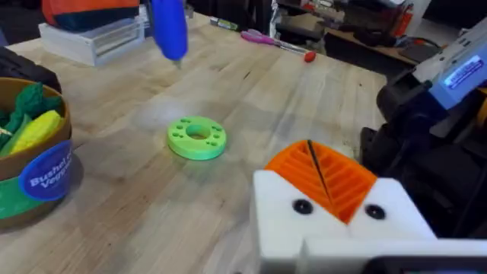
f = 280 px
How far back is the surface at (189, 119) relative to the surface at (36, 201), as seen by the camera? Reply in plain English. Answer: Seen from the camera, the surface at (189, 119) lies further off than the surface at (36, 201) by about 17.3 cm.
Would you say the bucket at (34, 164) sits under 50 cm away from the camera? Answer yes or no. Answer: yes
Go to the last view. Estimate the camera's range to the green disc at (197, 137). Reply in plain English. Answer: The green disc at (197, 137) appears at a camera distance of 43.2 cm.
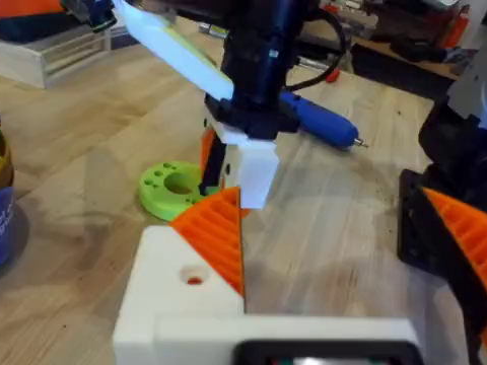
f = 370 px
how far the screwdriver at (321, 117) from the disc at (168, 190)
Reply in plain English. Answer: The distance separating the screwdriver at (321, 117) and the disc at (168, 190) is roughly 29.3 cm.
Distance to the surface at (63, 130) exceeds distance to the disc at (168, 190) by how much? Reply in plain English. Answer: The offset in depth of the surface at (63, 130) relative to the disc at (168, 190) is 7.8 cm.
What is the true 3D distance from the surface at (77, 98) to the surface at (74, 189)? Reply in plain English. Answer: The actual distance between the surface at (77, 98) and the surface at (74, 189) is close to 20.6 cm.
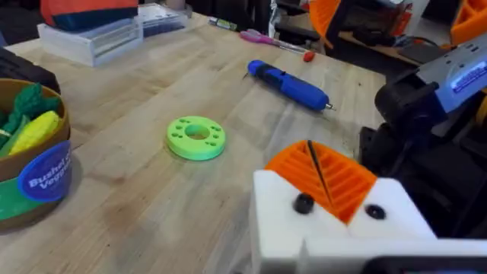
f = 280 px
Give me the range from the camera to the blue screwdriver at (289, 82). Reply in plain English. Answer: The distance between the lens and the blue screwdriver at (289, 82) is 59.0 cm.
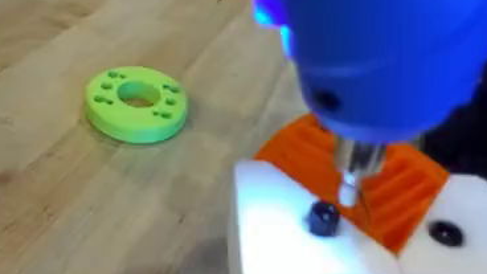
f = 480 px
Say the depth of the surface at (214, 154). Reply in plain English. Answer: Looking through the camera, the surface at (214, 154) is about 40.9 cm away.
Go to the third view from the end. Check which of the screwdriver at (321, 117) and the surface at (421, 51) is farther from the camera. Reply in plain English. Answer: For the screwdriver at (321, 117) versus the surface at (421, 51), the deeper object is the surface at (421, 51).
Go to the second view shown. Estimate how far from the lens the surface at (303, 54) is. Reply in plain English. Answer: The z-distance from the camera to the surface at (303, 54) is 140.9 cm.
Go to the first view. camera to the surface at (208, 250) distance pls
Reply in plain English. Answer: The range from the camera to the surface at (208, 250) is 29.5 cm.
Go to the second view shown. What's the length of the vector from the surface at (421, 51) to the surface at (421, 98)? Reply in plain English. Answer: Going straight from the surface at (421, 51) to the surface at (421, 98) covers 105.0 cm.
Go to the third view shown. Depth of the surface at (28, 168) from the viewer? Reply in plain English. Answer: Looking through the camera, the surface at (28, 168) is about 23.6 cm away.
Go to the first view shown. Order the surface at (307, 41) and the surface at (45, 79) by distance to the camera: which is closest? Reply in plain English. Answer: Between the surface at (307, 41) and the surface at (45, 79), the one closer to the camera is the surface at (45, 79).
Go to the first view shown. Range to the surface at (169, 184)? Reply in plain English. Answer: The z-distance from the camera to the surface at (169, 184) is 35.4 cm.
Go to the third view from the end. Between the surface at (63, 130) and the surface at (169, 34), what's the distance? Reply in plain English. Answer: A string stretched from the surface at (63, 130) to the surface at (169, 34) would measure 28.0 cm.
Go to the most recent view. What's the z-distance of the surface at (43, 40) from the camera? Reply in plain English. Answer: The surface at (43, 40) appears at a camera distance of 47.1 cm.
